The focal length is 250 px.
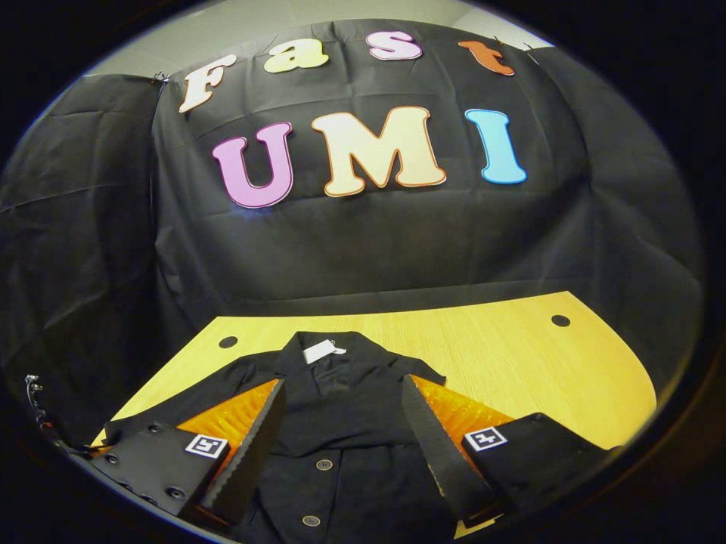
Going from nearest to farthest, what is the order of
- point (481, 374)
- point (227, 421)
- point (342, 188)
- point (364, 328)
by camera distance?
point (227, 421) < point (481, 374) < point (364, 328) < point (342, 188)

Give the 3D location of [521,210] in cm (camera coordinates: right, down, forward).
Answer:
(51.1, -23.6, 66.2)

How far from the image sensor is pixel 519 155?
58.8 centimetres

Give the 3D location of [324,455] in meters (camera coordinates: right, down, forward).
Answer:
(-0.042, 0.264, 0.233)

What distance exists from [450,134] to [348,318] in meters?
0.662

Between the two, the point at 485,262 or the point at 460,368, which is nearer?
the point at 460,368

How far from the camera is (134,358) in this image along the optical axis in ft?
1.648

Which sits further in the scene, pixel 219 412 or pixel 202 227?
pixel 202 227

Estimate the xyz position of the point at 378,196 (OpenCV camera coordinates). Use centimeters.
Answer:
(4.8, -24.7, 68.2)

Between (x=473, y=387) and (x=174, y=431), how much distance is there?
0.400 m

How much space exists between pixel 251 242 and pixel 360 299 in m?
0.414

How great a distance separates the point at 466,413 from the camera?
0.090m

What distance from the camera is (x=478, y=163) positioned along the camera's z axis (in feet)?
2.038

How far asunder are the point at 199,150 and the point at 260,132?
0.810ft

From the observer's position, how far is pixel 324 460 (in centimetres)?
22.4

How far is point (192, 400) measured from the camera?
0.994ft

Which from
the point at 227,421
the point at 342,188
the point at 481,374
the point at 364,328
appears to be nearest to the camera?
the point at 227,421

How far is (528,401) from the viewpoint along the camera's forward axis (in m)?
0.271

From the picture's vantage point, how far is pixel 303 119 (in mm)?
600

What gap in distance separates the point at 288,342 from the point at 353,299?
0.349 meters

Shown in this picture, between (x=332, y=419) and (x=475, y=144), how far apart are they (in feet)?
2.719

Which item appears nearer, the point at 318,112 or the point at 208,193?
the point at 318,112

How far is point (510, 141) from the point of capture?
0.576m
